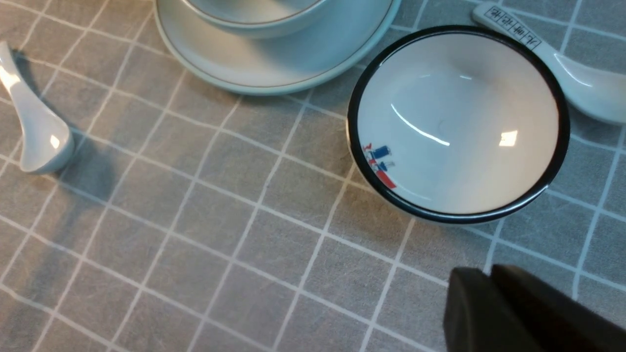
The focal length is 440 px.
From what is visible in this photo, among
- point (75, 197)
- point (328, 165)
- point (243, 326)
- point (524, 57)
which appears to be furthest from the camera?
point (75, 197)

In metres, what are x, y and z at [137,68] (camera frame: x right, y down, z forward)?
(-0.133, -0.082, 0.345)

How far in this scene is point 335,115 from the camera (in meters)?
0.31

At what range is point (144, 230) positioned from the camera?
1.005 feet

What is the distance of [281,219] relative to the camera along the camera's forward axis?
29.3 centimetres

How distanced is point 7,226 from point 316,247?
0.23m

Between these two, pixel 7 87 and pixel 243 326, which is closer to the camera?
pixel 243 326

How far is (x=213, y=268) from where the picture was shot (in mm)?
291

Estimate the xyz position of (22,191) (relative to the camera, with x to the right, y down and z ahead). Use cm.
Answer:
(-21.2, 1.2, 33.0)

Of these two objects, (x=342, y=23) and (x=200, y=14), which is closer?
(x=200, y=14)

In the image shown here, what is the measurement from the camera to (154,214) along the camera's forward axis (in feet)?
1.01

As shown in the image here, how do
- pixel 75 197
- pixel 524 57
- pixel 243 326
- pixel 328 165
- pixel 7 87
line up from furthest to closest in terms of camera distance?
pixel 7 87 → pixel 75 197 → pixel 328 165 → pixel 243 326 → pixel 524 57

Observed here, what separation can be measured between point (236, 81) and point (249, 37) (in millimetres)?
35

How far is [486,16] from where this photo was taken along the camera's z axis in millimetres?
304

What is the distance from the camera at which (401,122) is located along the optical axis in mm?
271

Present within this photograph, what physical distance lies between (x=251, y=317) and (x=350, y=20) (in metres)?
0.21

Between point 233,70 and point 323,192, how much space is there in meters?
0.11

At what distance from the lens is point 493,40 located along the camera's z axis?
0.817ft

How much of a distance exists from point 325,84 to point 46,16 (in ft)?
0.80

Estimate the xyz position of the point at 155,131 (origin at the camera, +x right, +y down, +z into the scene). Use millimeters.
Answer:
(-114, -33, 327)

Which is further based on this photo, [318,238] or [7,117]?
[7,117]

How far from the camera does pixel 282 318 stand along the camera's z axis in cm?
27.6

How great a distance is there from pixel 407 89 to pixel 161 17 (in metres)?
0.19
